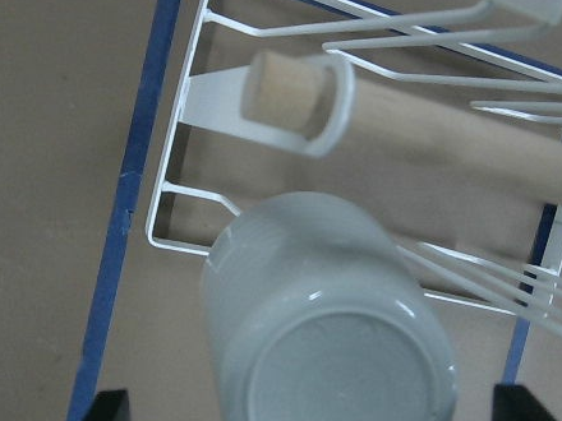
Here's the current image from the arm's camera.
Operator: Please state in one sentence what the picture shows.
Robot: The picture shows a close view of a pale cup-like object in front of a white wire rack and a wooden rod, above a brownish surface with blue strips.
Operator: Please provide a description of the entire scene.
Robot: A pale, rounded cup-like object is in the foreground with its flat end facing the camera. Behind it is a white wire rack, along with a light wooden rod passing through a white ring-shaped holder. The brownish surface beneath is marked with blue strips, and dark gripper tips are visible at the lower edges.
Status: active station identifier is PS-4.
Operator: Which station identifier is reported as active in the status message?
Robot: PS-4
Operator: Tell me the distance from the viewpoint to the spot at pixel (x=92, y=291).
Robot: About 10.6 inches from the camera.
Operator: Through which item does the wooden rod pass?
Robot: A white ring-shaped holder
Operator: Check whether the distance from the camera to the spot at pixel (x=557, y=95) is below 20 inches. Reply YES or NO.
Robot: YES.
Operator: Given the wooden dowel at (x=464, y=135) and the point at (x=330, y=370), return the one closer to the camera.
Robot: Pretty sure it's the wooden dowel.
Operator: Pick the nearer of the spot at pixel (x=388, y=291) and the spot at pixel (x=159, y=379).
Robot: the spot at pixel (x=388, y=291)
